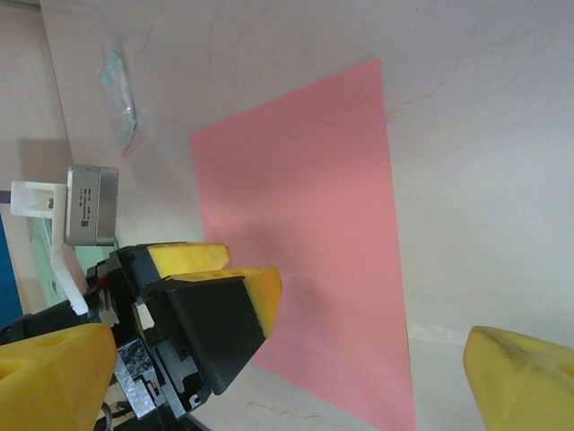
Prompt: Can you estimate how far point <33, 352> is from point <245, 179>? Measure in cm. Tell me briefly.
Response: 19 cm

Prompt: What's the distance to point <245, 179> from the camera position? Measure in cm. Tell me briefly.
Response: Close to 26 cm.

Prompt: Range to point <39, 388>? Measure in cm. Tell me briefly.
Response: Close to 7 cm.

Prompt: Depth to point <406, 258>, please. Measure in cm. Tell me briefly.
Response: Around 17 cm.

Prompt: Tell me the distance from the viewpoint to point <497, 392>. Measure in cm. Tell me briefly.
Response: I'd estimate 8 cm.

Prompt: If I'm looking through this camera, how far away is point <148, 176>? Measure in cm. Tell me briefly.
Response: Around 40 cm.

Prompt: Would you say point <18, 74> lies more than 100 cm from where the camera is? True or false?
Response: False.

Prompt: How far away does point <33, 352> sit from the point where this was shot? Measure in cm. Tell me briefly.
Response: About 7 cm from the camera.

